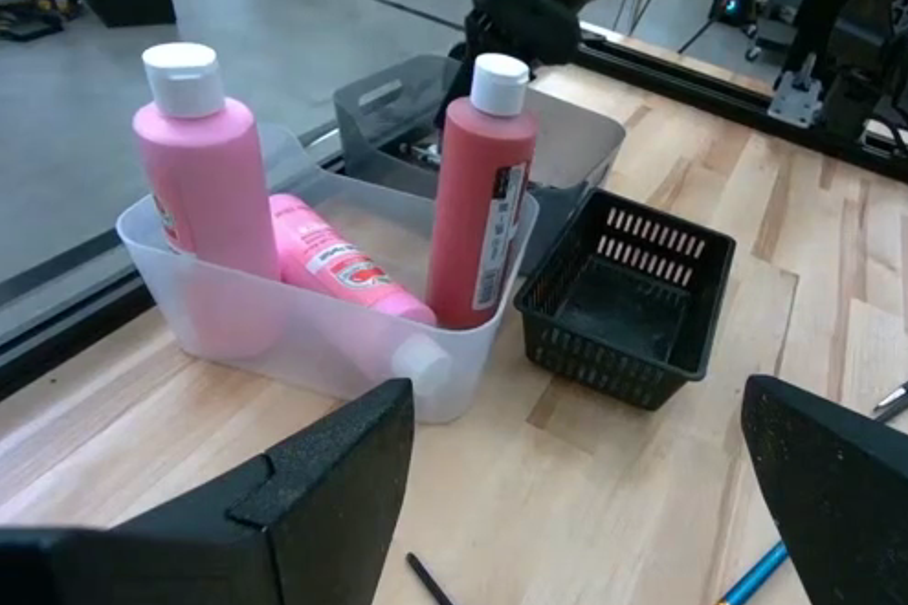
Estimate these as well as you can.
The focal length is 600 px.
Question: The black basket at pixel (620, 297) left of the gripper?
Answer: no

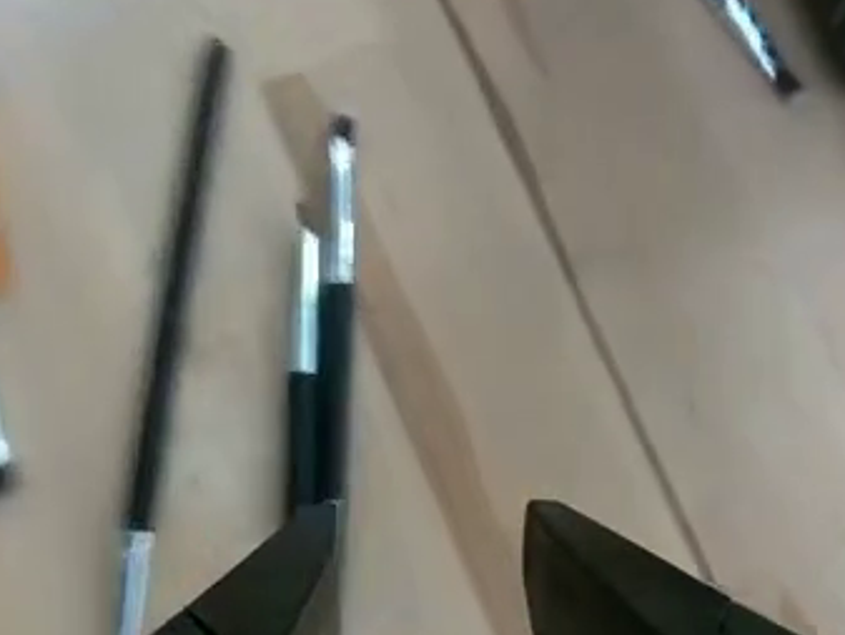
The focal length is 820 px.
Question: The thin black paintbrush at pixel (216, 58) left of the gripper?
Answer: yes

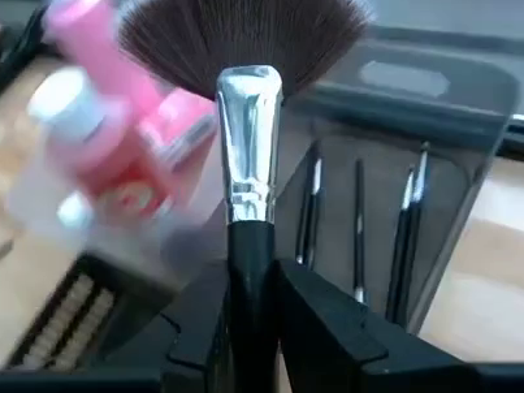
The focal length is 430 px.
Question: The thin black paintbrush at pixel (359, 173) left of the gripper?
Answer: no

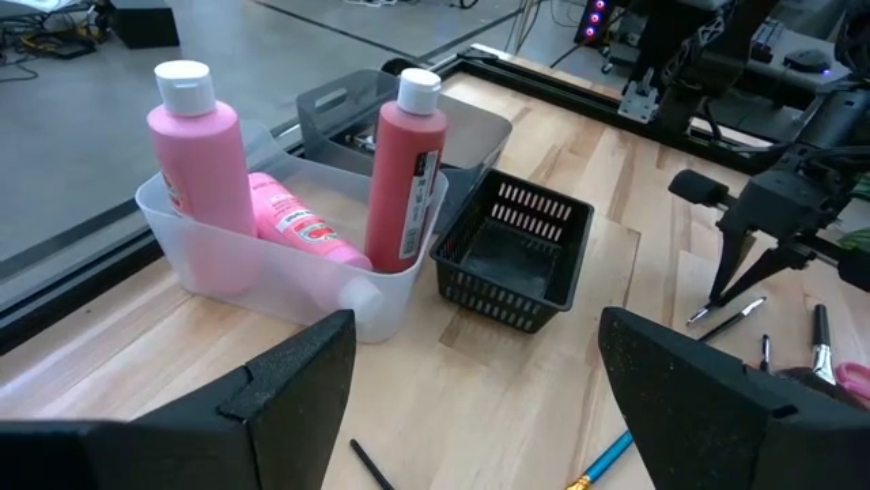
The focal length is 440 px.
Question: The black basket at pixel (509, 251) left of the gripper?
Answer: no

